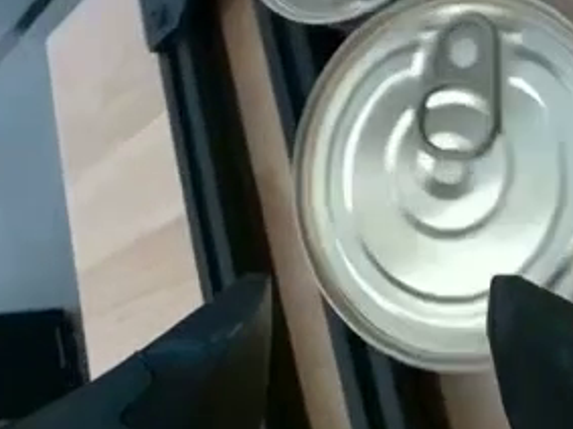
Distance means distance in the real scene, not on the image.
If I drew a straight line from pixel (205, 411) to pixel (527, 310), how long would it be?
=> approx 4.5 cm
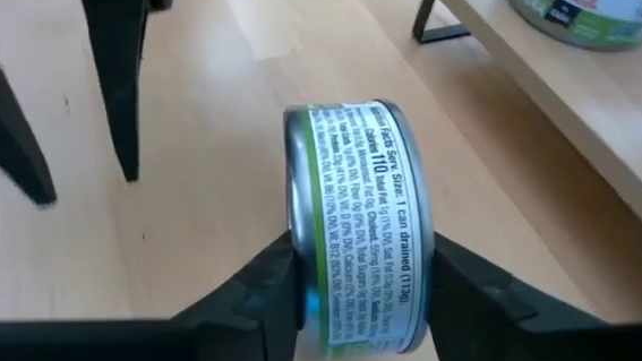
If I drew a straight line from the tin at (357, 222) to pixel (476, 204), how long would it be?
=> approx 12.8 cm
